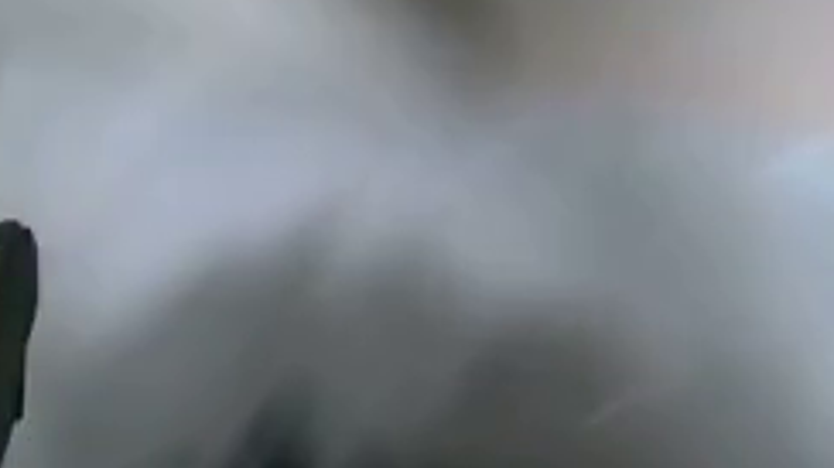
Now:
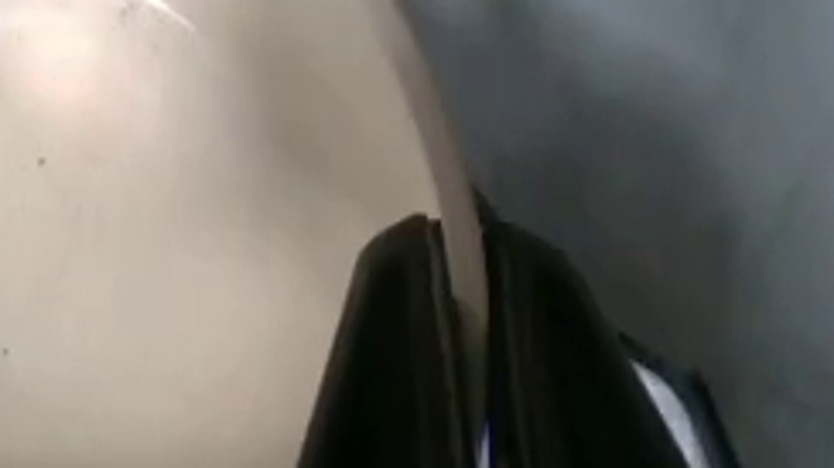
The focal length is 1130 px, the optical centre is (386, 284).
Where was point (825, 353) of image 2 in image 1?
out of view
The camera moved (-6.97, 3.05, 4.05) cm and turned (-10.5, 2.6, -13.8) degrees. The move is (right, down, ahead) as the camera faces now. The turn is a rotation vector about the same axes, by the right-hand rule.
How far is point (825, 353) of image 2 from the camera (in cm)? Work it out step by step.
Same point in image 1: out of view, so can't triangulate
Depth ≈ 66.1 cm
